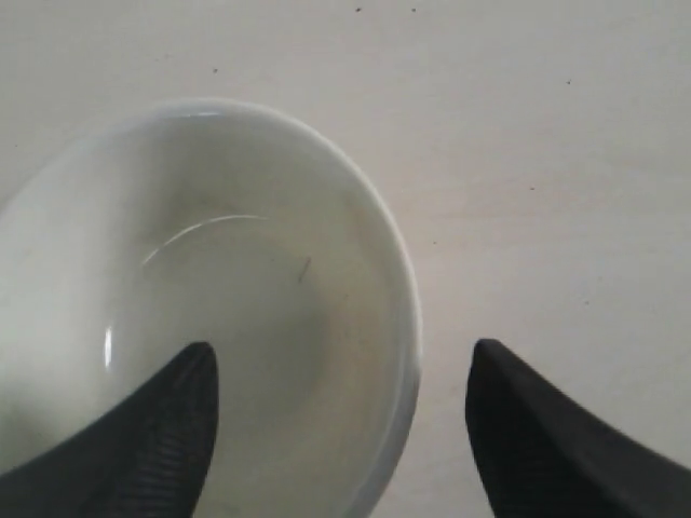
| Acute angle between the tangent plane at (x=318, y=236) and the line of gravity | 27° |
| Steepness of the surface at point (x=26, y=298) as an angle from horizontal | 73° |
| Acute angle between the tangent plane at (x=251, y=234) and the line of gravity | 67° |
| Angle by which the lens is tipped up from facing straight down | 17° |
